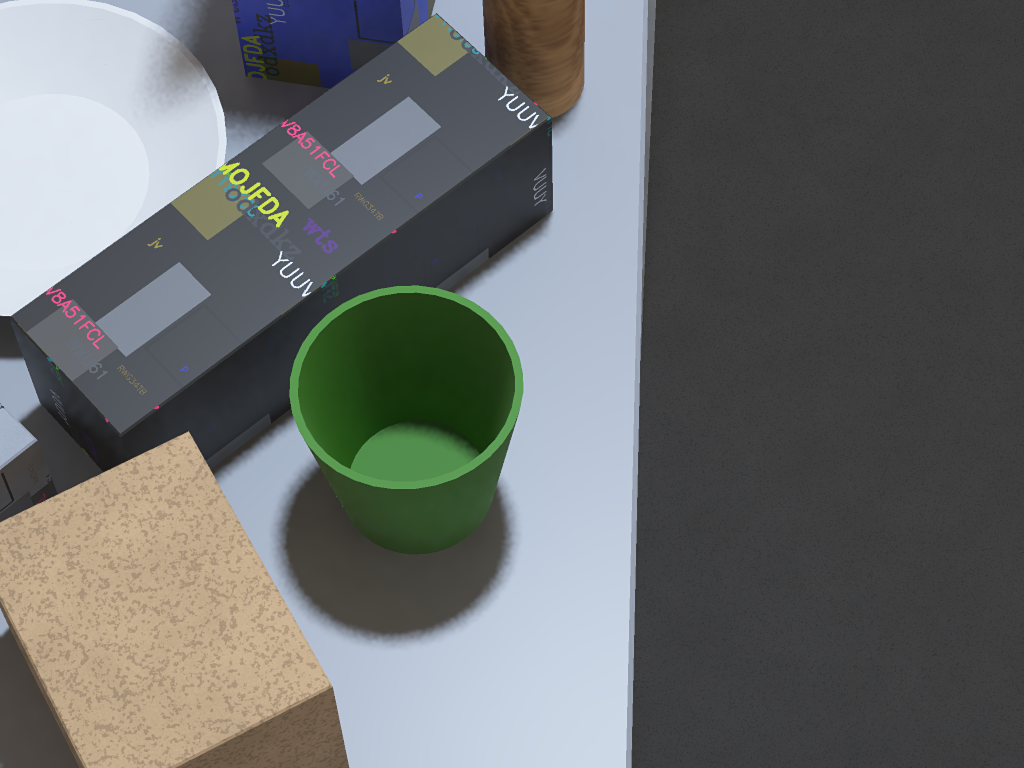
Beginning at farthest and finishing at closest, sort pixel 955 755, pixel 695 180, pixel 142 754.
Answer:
pixel 695 180
pixel 955 755
pixel 142 754

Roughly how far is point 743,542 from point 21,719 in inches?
43.26

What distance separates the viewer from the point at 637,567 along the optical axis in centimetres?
198.5

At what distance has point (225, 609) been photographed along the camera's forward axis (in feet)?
2.919

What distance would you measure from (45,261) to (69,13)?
0.111 meters

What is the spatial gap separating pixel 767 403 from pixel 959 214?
0.239m

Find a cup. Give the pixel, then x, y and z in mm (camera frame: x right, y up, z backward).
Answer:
[409,412], at (-39, -11, -1002)

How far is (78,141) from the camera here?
1074 mm

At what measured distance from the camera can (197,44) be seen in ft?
3.615

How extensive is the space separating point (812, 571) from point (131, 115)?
1.012 meters

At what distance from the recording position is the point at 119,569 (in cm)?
89.8

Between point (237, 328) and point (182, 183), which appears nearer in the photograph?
point (237, 328)

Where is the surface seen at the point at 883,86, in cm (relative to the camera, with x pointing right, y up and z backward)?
(31.1, 24.9, -220.0)

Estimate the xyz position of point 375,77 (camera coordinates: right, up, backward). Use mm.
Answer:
(-52, 118, -1010)

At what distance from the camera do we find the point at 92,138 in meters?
1.074

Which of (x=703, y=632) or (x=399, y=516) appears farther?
(x=703, y=632)

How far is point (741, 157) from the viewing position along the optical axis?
2.167 meters

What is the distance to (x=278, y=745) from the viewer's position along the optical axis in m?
0.891
